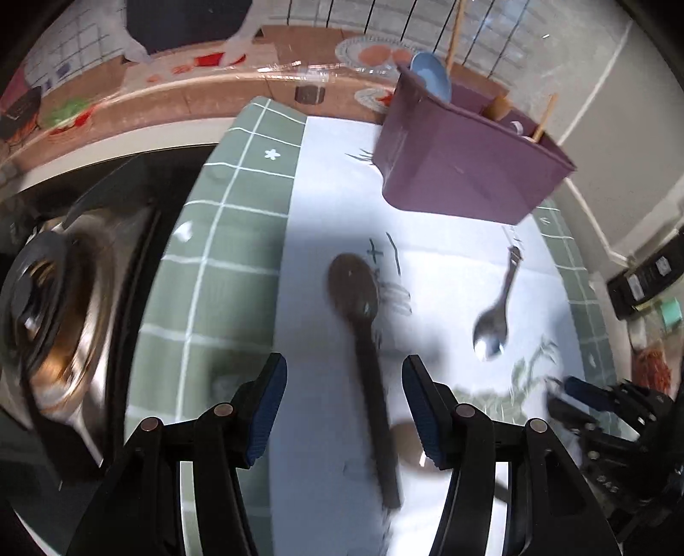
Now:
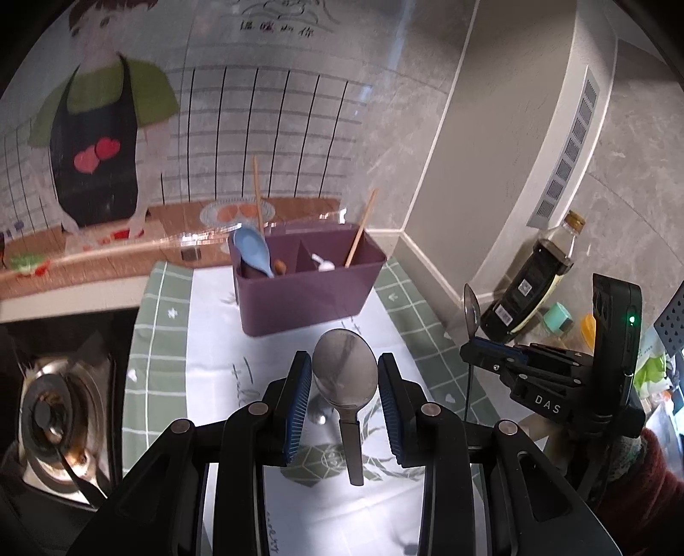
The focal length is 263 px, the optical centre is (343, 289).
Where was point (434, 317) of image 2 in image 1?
[581, 261]
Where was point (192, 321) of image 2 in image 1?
[302, 170]
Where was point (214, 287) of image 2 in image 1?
[338, 138]
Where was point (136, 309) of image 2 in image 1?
[212, 146]
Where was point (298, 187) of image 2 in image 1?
[470, 56]
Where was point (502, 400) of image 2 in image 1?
[617, 380]
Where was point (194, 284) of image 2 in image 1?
[308, 129]
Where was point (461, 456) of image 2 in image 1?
on the gripper
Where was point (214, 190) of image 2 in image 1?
[366, 22]
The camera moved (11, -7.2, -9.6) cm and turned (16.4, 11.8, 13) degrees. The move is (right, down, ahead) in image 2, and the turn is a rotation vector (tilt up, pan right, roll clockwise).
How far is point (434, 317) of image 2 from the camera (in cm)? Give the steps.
Same point in image 1: (581, 261)
Lens distortion: too large to triangulate
Estimated depth ≈ 41.7 cm
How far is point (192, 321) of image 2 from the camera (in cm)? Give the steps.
Same point in image 1: (302, 170)
Lens distortion: too large to triangulate
Estimated depth ≈ 31.6 cm
